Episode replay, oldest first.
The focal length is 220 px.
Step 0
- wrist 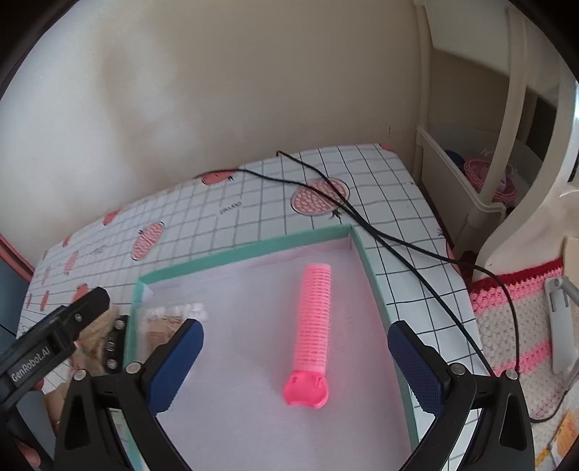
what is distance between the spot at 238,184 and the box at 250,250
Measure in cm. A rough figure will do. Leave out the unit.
15
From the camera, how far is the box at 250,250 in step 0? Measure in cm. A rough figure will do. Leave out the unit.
20
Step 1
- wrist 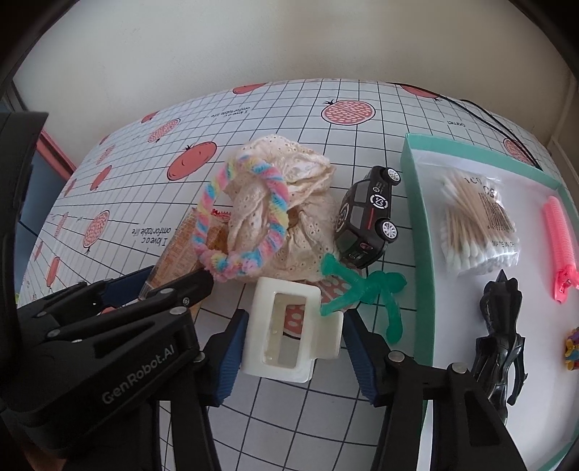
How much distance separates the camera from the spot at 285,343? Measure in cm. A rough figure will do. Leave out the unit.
13
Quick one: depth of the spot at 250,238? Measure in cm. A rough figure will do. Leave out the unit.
12
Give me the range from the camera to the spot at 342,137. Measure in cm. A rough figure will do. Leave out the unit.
20
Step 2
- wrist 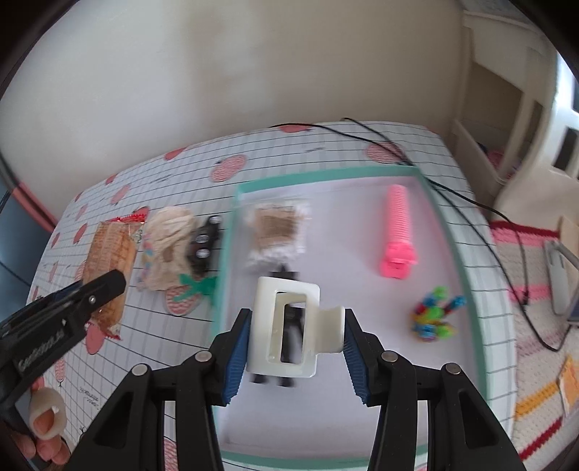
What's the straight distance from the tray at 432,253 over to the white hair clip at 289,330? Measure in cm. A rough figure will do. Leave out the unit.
16
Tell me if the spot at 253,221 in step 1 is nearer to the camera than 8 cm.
No.
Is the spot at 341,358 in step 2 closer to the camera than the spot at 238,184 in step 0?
Yes.
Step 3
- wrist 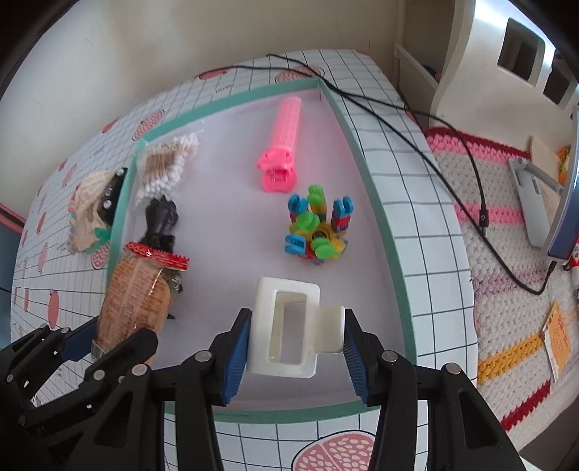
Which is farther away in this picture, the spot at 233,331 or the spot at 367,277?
spot at 367,277
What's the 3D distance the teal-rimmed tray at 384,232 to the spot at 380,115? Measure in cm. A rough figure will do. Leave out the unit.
15
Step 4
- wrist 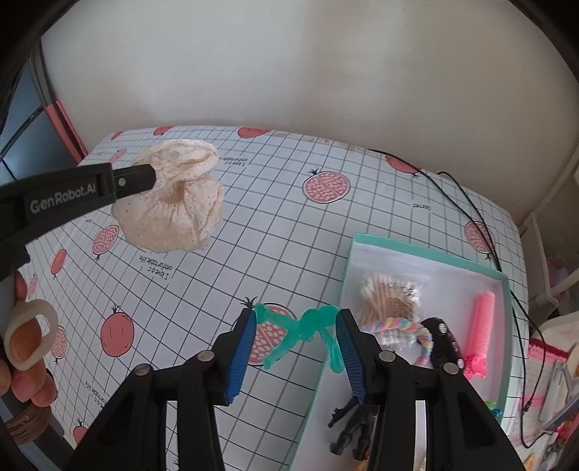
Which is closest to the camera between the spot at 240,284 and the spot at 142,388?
spot at 142,388
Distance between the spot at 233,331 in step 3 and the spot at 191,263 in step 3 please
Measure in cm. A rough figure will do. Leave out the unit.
10
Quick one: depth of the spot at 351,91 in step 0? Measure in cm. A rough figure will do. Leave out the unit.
28
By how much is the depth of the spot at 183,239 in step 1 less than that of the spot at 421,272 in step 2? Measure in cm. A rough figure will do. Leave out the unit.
5
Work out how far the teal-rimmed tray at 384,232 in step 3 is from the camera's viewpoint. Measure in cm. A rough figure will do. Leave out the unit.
13
